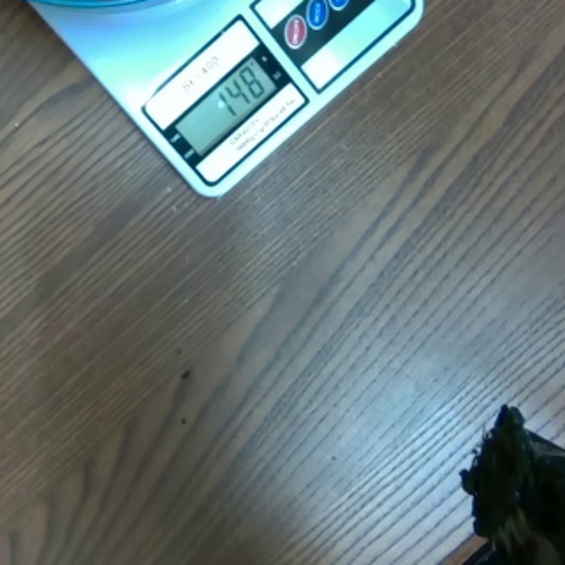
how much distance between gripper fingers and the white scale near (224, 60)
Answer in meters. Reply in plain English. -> roughly 0.229 m
